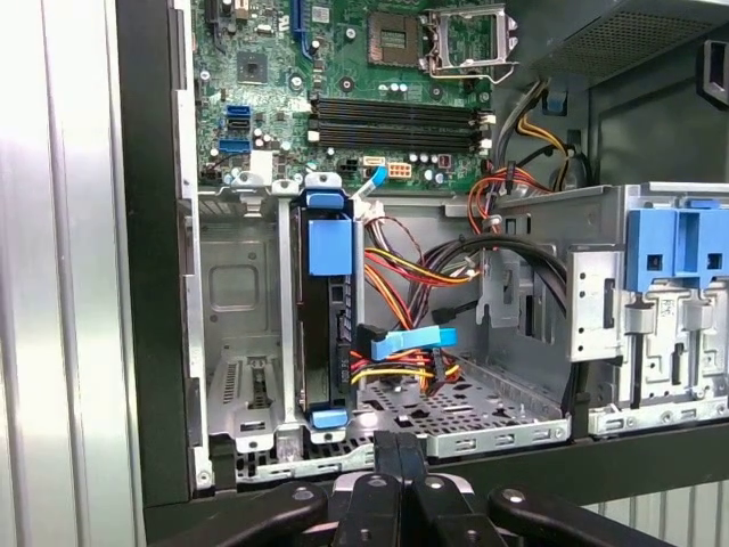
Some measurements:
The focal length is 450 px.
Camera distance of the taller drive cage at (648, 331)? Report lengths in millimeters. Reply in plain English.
Measured from the camera, the taller drive cage at (648, 331) is 251 mm away.
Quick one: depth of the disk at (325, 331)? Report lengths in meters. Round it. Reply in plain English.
In this image, the depth of the disk at (325, 331) is roughly 0.22 m.
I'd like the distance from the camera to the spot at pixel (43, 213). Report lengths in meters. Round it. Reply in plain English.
The camera sees the spot at pixel (43, 213) at a depth of 0.32 m.
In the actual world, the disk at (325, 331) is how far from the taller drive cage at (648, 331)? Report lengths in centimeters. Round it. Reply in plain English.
From the disk at (325, 331) to the taller drive cage at (648, 331) it is 18 cm.
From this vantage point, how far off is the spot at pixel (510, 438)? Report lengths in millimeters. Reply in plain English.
In this image, the depth of the spot at pixel (510, 438) is roughly 234 mm.
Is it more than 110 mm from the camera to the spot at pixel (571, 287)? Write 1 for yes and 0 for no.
1
